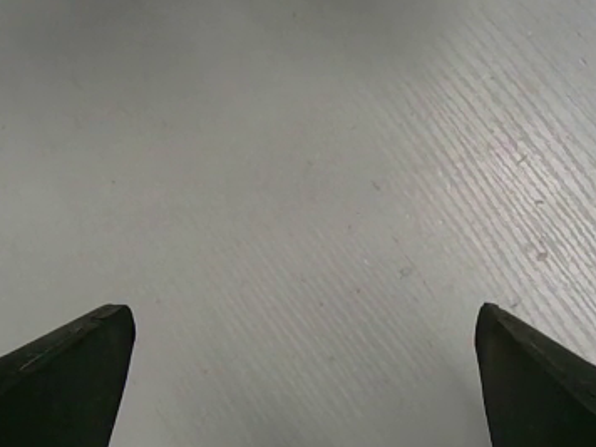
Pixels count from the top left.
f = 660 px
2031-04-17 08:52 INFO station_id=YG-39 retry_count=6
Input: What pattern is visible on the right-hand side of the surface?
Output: Fine, parallel diagonal lines
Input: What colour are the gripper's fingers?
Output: The gripper's fingers are black.
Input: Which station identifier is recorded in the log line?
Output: The recorded station identifier is YG-39.
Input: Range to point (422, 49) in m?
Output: 0.291
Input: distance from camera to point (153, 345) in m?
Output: 0.308
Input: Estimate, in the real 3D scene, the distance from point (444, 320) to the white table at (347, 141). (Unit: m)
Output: 0.090
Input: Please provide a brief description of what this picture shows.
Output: The picture shows a pale grey surface with faint lines and small specks, with the two dark fingers of a gripper reaching in from the lower corners.
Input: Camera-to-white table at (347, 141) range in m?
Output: 0.295
